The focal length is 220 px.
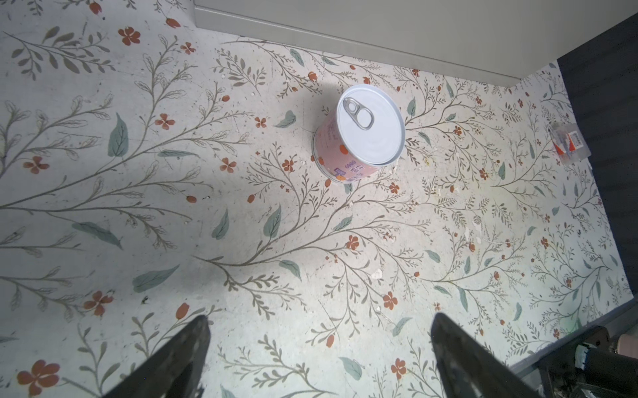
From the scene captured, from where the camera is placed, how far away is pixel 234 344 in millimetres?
186

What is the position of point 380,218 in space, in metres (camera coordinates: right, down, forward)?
(0.072, 0.021, 0.264)

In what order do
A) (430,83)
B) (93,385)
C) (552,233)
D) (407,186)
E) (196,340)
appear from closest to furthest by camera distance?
(196,340) → (93,385) → (407,186) → (430,83) → (552,233)

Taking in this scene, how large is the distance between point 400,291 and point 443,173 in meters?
0.17

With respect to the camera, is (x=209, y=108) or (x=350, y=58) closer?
(x=209, y=108)

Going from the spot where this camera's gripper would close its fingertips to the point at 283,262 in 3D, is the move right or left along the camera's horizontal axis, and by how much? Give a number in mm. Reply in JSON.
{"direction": "left", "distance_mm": 33}

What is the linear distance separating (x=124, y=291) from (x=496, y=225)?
45.0 centimetres

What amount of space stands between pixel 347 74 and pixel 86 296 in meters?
0.32

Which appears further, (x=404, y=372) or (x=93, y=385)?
(x=404, y=372)

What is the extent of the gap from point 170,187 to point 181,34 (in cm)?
14.3

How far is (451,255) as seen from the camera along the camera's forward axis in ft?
0.96

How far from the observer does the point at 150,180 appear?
0.608 ft

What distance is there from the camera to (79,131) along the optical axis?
0.17m

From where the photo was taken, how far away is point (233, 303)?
0.19 meters

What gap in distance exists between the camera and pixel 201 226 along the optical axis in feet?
0.63

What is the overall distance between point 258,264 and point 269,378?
89 mm

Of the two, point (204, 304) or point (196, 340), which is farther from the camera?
point (204, 304)

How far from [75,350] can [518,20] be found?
0.52 m

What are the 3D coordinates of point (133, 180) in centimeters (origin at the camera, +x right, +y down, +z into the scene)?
(-15.0, -1.4, 18.1)

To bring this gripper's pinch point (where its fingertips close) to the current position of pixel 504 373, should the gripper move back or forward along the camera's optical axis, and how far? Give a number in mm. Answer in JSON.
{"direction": "back", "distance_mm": 30}

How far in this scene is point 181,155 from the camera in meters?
0.20

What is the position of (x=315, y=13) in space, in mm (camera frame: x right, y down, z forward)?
(-4, -178, 229)

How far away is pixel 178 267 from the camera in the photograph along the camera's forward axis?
0.595ft

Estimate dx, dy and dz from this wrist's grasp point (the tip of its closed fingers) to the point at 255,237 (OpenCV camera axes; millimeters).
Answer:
(-58, -17, 114)

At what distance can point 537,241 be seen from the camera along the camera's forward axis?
1.214ft

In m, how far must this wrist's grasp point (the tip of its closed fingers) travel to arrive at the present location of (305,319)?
0.13

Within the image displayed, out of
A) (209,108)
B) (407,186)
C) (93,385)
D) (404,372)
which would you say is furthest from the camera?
(407,186)
